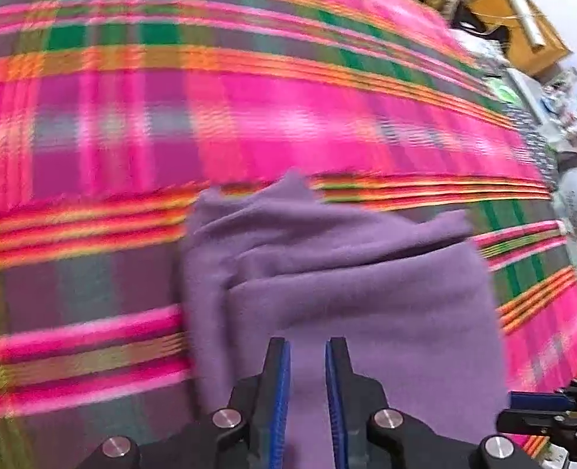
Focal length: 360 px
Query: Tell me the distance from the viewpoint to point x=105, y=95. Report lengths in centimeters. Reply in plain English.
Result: The z-distance from the camera to point x=105, y=95 is 20.9 cm.
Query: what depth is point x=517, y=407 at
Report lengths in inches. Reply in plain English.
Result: The z-distance from the camera to point x=517, y=407 is 7.9 in.
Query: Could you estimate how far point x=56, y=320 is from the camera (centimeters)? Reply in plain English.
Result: Relative to the camera, point x=56, y=320 sits at a depth of 15.1 cm.
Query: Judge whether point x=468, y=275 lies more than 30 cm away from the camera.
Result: no
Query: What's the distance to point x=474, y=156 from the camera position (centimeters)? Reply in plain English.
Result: From the viewpoint of this photo, point x=474, y=156 is 39.1 cm away.
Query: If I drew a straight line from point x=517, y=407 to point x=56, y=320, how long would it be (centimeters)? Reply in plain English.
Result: From point x=517, y=407 to point x=56, y=320 it is 30.0 cm.
